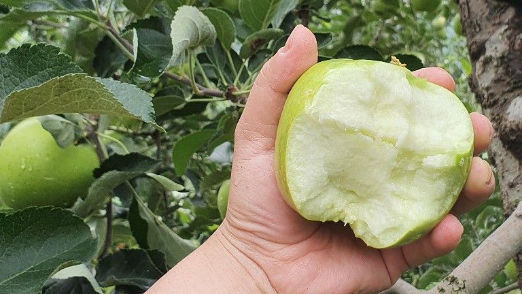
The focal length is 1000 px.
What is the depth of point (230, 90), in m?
0.476
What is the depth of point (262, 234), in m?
0.414
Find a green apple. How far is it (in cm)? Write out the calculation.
Location: (372, 149)
Edges: (281, 117), (464, 182)
Span in the image = sqrt((464 - 281)**2 + (182 - 117)**2) = 194 px
True span ~ 7.8 cm
Distance from the camera = focal length * true span / span in the image = 1000 * 7.8 / 194 = 40.2 cm
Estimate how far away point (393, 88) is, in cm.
40.4
